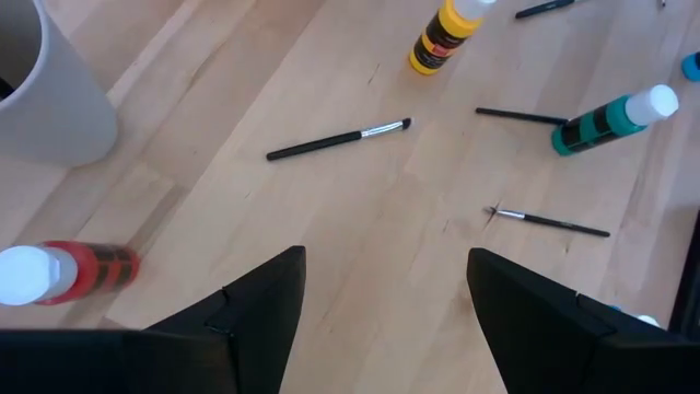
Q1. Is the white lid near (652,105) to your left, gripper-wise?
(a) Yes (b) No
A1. b

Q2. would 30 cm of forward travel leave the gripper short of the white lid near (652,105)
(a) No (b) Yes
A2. a

